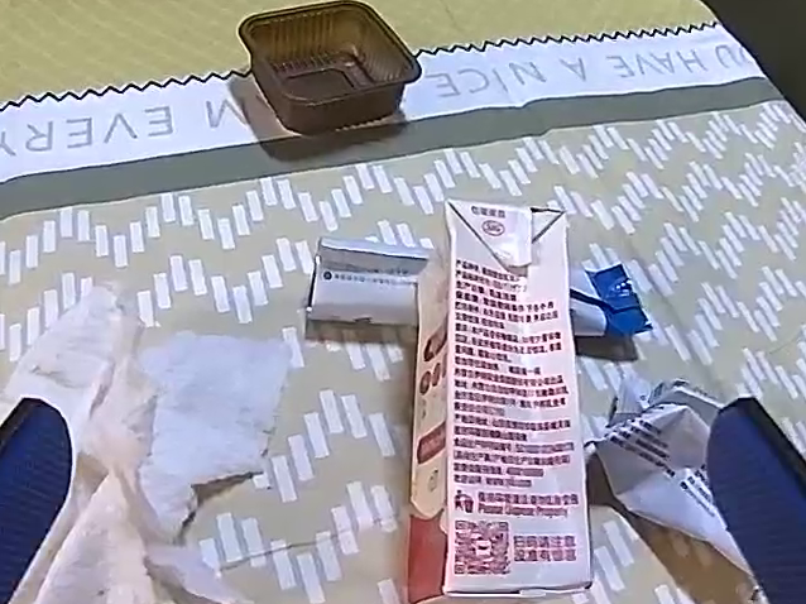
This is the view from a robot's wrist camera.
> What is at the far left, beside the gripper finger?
It is a crumpled piece of white tissue or paper towel.
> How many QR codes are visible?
Just one.
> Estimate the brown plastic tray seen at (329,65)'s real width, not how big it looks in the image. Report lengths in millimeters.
75 mm or so.
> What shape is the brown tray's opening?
It is roughly square with rounded corners.
